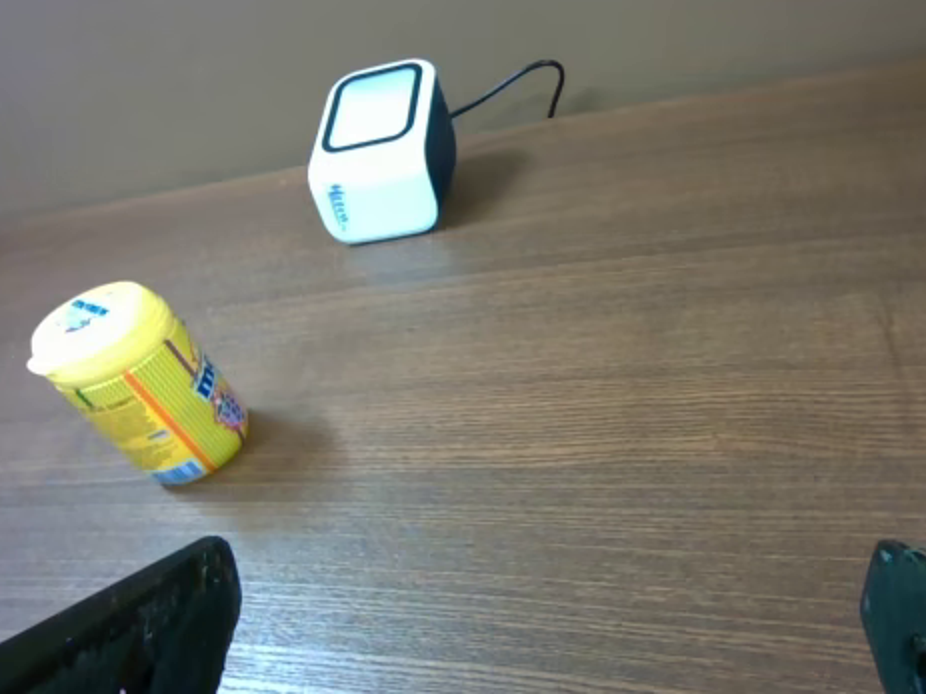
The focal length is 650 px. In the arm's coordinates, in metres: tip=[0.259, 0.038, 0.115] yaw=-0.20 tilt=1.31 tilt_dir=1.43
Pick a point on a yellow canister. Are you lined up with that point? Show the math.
Yellow canister: pixel (121, 357)
Going straight down, the gripper lands: below the image
Error right in the image ~ -0.201 m
Error up in the image ~ 0.153 m
Image right, in the arm's axes = (cos(yaw), sin(yaw)) = (cos(-0.20), sin(-0.20)) = (0.980, -0.199)
Image up, in the arm's axes = (-sin(yaw), cos(yaw)) = (0.199, 0.980)
Move = error right * image right + error up * image up = -0.201 * (0.980, -0.199) + 0.153 * (0.199, 0.980) = (-0.167, 0.190) m
New position = tip + move = (0.259, 0.038) + (-0.167, 0.190) = (0.092, 0.228) m
Distance to move = sqrt((-0.167)**2 + 0.190**2) = 0.253 m
Lined up (within 0.02 m)? 0.253 >= 0.02, so no
